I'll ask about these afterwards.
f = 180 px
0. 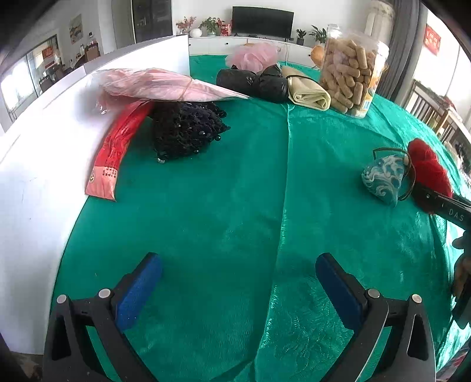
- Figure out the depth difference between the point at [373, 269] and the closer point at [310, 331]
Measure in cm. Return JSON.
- {"answer_cm": 2.1}
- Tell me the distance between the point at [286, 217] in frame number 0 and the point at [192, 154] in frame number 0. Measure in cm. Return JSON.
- {"answer_cm": 10.0}
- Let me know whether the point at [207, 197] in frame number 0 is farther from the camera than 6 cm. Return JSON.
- {"answer": true}
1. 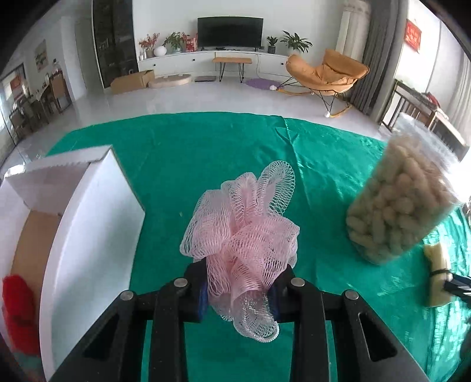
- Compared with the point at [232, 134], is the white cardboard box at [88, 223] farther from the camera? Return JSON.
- {"answer": false}
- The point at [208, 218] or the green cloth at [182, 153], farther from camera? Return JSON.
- {"answer": "green cloth at [182, 153]"}
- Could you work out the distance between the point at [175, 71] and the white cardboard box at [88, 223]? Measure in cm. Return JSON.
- {"answer_cm": 270.0}
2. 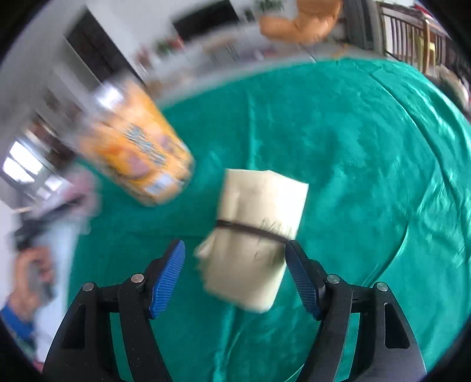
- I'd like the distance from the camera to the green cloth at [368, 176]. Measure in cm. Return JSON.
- {"answer_cm": 13.9}
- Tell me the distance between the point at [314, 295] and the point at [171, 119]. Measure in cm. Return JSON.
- {"answer_cm": 38.7}
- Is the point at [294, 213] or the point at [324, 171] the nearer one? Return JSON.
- {"answer": "point at [294, 213]"}
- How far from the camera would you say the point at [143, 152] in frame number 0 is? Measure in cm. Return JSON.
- {"answer_cm": 16.3}
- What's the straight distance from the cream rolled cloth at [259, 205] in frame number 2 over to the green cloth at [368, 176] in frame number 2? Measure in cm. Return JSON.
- {"answer_cm": 11.5}
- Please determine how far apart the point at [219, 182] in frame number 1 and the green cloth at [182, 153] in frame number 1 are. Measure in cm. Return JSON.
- {"answer_cm": 8.4}
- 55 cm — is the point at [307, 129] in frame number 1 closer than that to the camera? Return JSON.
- {"answer": true}
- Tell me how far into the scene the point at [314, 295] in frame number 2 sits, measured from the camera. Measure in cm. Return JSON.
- {"answer_cm": 6.4}
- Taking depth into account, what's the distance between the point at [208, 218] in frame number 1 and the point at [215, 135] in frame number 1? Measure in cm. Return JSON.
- {"answer_cm": 21.9}
